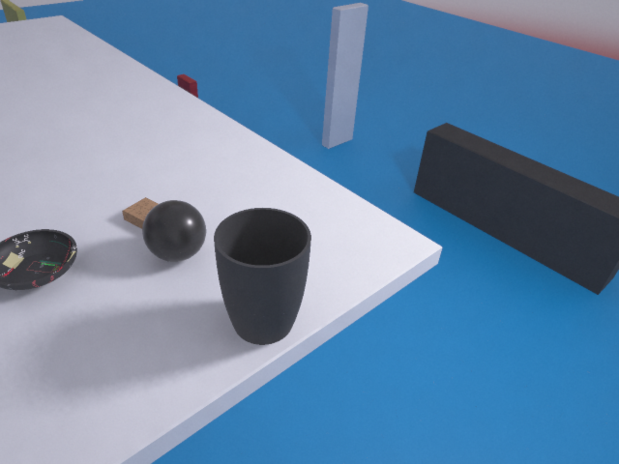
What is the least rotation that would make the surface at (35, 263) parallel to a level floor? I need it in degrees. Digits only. 0
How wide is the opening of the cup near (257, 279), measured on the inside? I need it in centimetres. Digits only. 7.6
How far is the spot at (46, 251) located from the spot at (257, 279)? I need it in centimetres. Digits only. 28.4
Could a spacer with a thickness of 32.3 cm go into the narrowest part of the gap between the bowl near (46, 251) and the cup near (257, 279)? No
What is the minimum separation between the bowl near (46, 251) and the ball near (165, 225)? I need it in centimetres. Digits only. 6.8
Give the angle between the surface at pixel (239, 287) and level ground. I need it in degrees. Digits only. 88
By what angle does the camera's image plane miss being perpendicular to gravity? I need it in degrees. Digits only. 52
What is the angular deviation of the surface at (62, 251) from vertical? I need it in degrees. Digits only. 56
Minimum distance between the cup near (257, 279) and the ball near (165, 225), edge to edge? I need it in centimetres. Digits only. 6.8
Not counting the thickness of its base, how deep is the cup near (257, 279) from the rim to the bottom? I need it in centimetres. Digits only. 10.1
